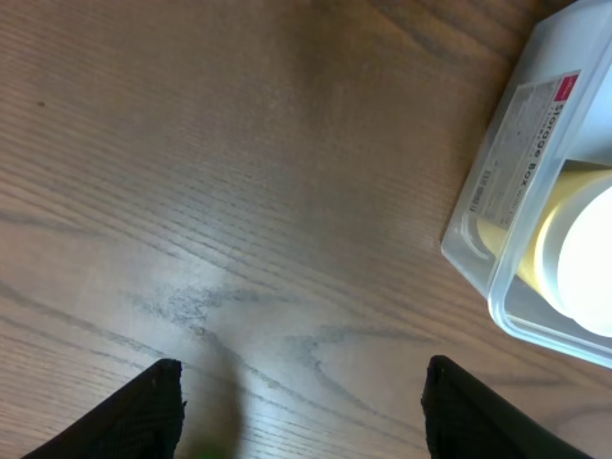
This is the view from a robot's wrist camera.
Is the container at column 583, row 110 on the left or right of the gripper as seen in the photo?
Going by the photo, right.

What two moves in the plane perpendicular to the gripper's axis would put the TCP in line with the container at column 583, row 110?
The gripper should go 125 millimetres right and 41 millimetres up.

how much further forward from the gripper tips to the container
Approx. 112 millimetres.

